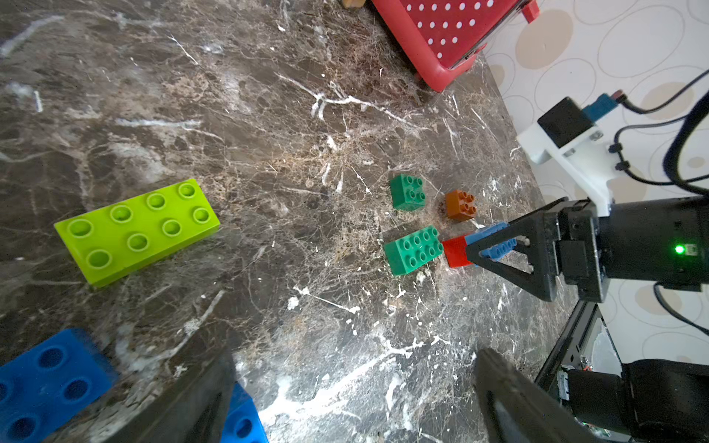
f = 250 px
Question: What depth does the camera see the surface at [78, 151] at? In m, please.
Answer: 0.143 metres

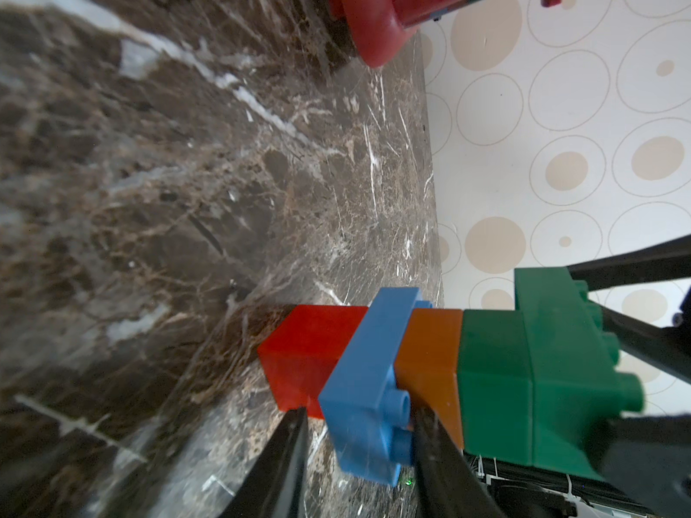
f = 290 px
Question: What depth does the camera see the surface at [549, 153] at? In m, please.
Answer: 0.472 metres

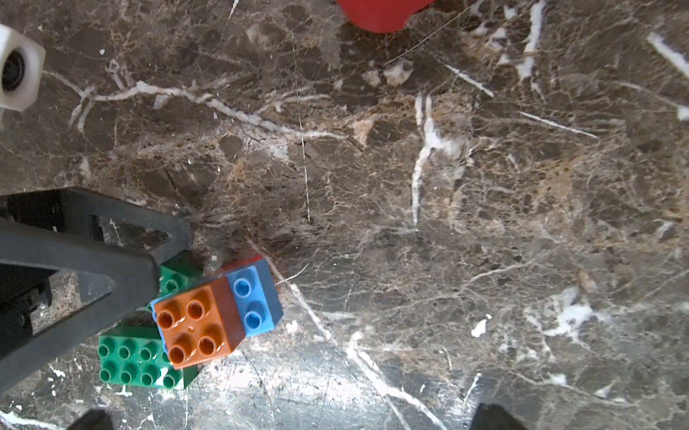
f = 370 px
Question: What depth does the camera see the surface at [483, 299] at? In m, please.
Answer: 0.232 metres

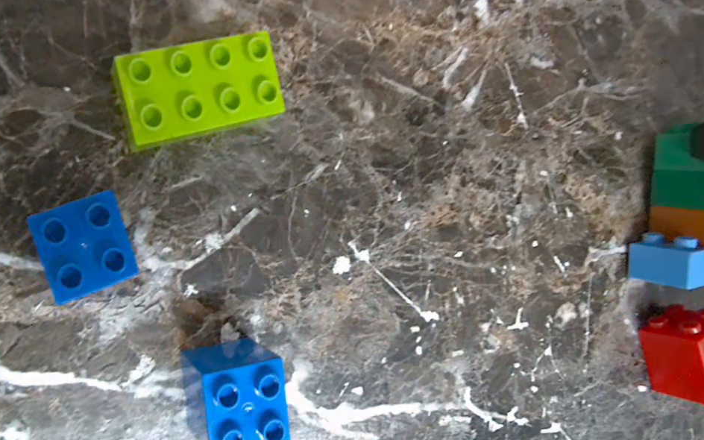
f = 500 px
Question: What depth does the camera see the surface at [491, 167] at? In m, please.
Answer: 0.292 metres

